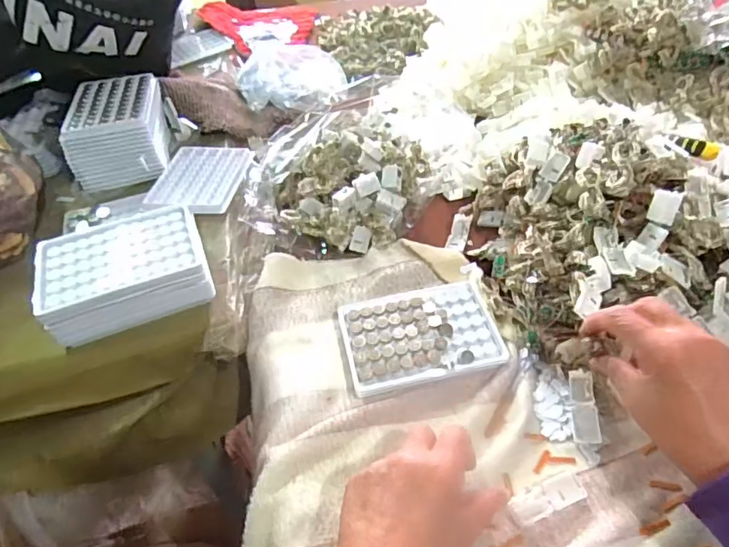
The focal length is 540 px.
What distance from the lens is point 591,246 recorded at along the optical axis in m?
0.459

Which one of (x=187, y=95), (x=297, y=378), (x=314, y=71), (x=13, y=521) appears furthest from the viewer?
(x=13, y=521)

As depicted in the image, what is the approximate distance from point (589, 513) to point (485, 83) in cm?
57.1

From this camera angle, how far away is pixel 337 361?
46.8 cm

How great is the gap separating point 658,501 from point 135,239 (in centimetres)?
46.5

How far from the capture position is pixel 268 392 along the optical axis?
1.506ft

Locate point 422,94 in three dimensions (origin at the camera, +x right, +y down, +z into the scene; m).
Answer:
(0.083, -0.257, 0.769)

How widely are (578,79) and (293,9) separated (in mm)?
694

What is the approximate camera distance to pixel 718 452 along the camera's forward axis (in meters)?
0.307

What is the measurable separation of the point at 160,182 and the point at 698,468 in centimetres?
56.6

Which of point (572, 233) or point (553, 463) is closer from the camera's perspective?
point (553, 463)

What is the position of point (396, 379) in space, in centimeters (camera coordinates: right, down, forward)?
(2.7, 8.6, 43.7)

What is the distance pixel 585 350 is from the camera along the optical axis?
418mm

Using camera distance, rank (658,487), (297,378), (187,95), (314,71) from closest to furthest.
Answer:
1. (658,487)
2. (297,378)
3. (187,95)
4. (314,71)

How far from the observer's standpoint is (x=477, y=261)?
0.532 metres

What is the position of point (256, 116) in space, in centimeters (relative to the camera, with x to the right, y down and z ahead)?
(-15.1, -22.1, 76.2)

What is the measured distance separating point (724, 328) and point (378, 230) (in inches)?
12.51

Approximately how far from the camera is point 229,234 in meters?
0.563

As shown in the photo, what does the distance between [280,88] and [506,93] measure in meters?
0.331

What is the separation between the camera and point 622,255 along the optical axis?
0.425 metres

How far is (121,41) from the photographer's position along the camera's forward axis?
62.8 cm

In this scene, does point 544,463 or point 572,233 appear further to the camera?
point 572,233

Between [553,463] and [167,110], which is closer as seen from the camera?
[553,463]
